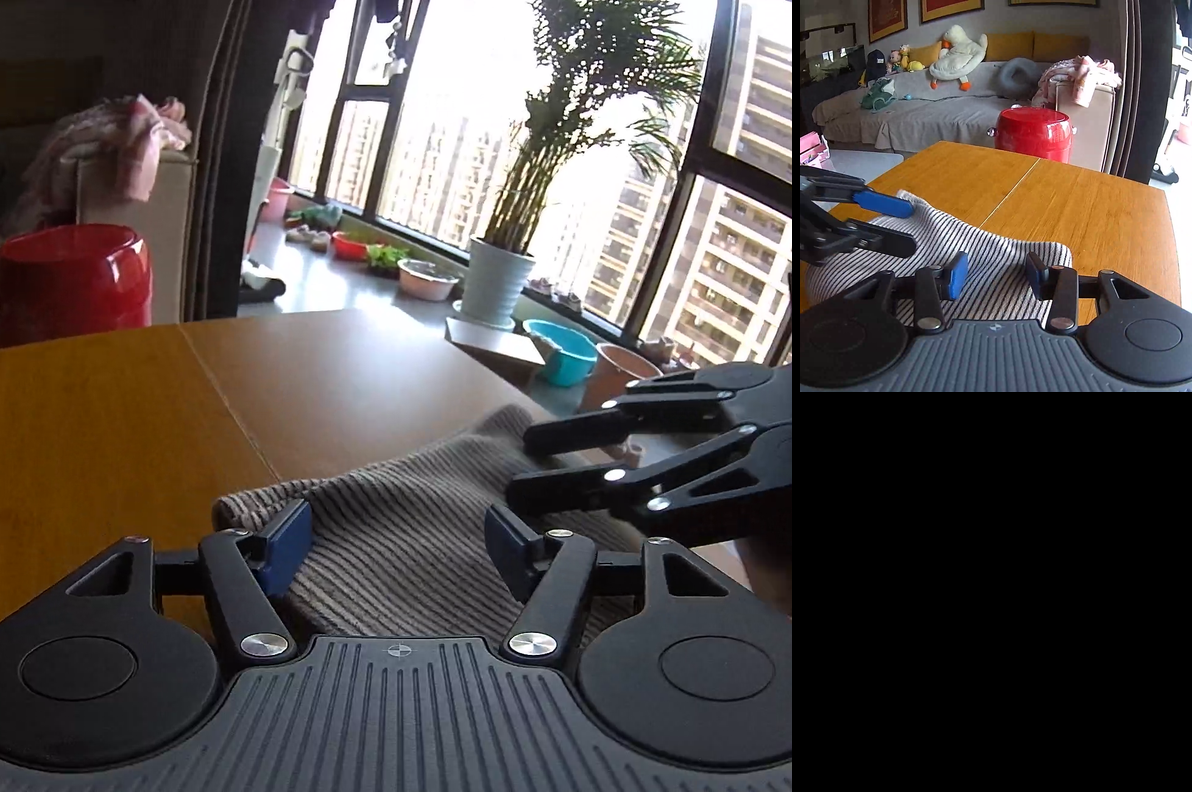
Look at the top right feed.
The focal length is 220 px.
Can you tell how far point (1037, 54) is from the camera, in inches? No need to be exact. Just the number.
56

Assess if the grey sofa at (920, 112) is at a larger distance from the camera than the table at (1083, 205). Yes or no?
Yes

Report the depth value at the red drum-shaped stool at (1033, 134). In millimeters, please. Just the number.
638

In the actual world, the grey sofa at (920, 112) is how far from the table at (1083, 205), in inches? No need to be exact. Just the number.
51

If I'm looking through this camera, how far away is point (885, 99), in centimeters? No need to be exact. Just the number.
170

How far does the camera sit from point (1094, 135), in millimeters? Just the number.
841

